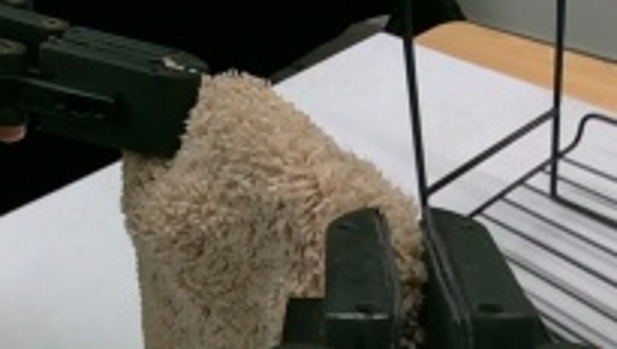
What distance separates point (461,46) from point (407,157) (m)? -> I'd say 0.213 metres.
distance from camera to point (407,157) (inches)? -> Its depth is about 18.3 inches.
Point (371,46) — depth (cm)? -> Looks like 63.3 centimetres.
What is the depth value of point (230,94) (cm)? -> Roughly 17.3 centimetres from the viewpoint.
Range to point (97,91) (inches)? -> Point (97,91) sits about 6.8 inches away.
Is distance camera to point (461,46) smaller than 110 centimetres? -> yes
